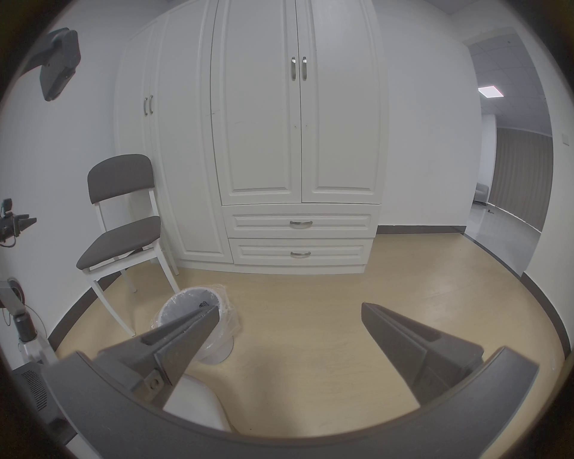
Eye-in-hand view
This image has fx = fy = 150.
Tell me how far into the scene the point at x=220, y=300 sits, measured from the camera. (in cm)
46.2
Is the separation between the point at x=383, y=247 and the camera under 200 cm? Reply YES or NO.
YES
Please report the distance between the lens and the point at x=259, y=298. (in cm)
76.3
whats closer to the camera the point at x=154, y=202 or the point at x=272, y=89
point at x=272, y=89
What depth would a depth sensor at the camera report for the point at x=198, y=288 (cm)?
50.1
